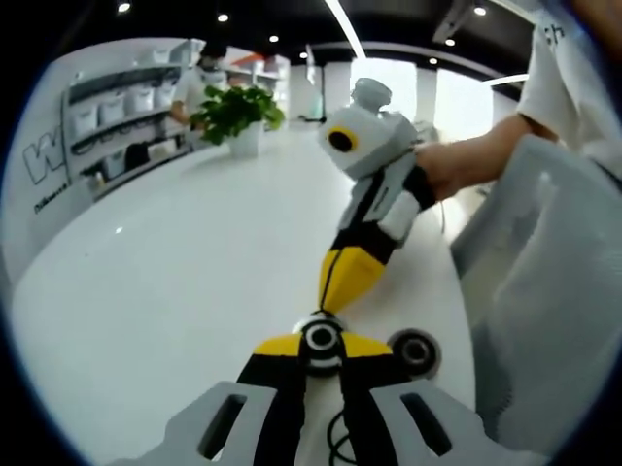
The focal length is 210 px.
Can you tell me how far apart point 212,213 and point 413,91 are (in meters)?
5.423

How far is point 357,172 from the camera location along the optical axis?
0.617ft

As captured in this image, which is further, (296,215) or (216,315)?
(296,215)

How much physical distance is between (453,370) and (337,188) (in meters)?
0.348

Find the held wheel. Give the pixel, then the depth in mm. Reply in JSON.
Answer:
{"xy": [321, 335], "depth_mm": 126}

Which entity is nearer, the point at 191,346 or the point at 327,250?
the point at 191,346

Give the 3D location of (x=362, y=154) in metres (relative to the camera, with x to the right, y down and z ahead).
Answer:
(0.039, -0.071, 0.163)

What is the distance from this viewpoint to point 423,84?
11.357 ft

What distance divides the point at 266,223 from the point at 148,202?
385 mm

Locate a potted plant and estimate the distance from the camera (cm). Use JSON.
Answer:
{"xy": [234, 111], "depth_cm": 56.6}

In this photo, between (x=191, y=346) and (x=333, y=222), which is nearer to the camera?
(x=191, y=346)

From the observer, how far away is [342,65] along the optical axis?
12.349 ft

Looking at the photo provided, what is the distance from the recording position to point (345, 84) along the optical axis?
401.3 centimetres

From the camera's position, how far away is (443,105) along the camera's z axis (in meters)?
3.508

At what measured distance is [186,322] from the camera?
0.143m

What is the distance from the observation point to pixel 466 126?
3478mm

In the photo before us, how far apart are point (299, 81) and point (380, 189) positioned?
535.4 centimetres

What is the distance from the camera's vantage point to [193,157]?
87.1cm

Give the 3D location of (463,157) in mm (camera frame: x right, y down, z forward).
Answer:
(151, -84, 163)
